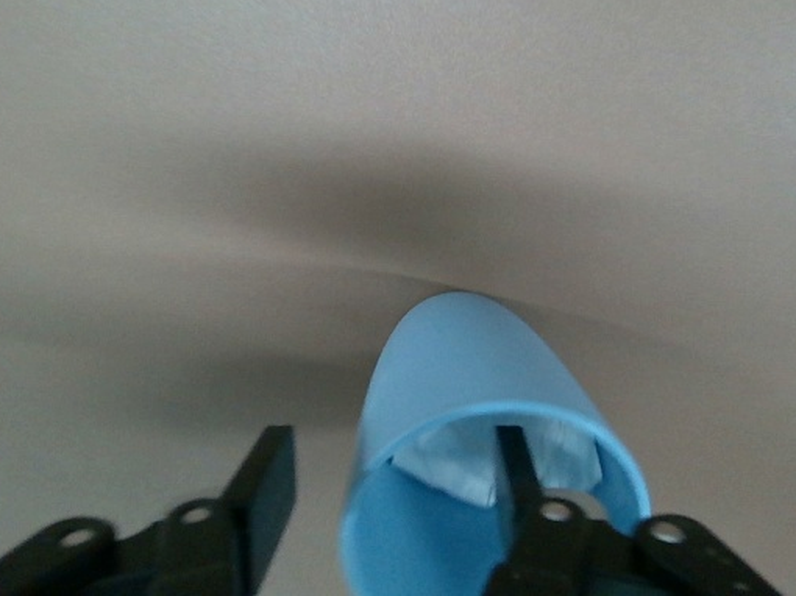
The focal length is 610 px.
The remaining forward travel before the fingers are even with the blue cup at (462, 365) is 1.1 centimeters.
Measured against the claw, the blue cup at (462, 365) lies right.
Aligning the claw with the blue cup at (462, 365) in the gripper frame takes 1.9 centimeters right and 2.2 centimeters up.
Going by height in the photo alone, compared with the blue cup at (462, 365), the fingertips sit lower.
